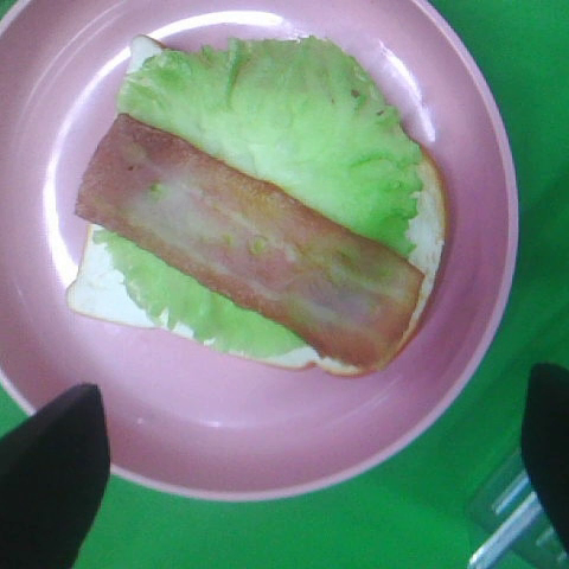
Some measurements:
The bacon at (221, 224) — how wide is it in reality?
roughly 4.3 cm

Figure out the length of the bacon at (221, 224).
roughly 12.9 cm

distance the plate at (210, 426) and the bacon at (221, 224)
roughly 8.7 cm

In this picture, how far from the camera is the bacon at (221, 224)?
roughly 21.6 cm

